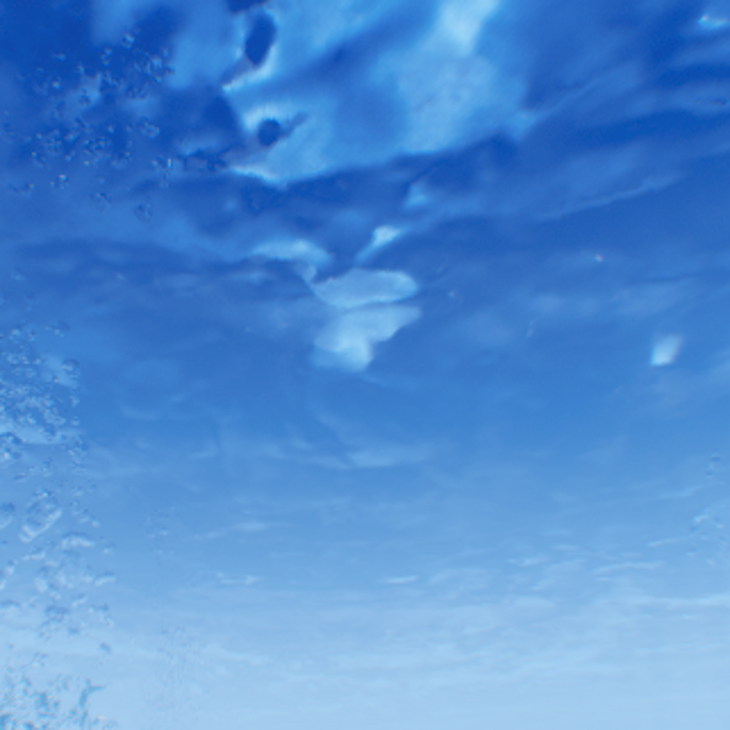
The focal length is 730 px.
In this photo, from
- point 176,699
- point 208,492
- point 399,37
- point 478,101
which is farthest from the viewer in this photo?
point 176,699

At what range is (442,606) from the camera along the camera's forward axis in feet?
104

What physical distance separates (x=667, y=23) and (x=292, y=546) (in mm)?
18192

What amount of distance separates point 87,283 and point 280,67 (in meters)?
4.84

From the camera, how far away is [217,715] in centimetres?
6335

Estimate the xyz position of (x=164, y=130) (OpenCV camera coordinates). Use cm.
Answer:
(-258, -293, 918)

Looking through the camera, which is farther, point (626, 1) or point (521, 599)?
point (521, 599)

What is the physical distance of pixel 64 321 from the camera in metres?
12.1

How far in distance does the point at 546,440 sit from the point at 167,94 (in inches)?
490

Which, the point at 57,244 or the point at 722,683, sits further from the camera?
the point at 722,683

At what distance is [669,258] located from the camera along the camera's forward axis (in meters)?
12.7

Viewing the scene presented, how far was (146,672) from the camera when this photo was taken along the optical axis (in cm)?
4227

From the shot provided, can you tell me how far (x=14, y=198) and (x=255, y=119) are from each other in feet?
11.7

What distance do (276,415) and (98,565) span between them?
40.2 feet

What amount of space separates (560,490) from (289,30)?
51.4 ft

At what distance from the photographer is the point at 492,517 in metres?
22.4

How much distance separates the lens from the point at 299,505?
2041 cm

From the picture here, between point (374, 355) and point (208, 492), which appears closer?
point (374, 355)

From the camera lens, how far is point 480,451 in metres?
18.3

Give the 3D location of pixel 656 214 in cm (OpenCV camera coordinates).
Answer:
(405, -210, 1179)

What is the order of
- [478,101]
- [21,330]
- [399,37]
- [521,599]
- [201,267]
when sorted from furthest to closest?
1. [521,599]
2. [21,330]
3. [201,267]
4. [478,101]
5. [399,37]

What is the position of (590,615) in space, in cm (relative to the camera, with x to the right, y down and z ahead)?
(990, 1154, 3462)

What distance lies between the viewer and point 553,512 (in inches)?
884
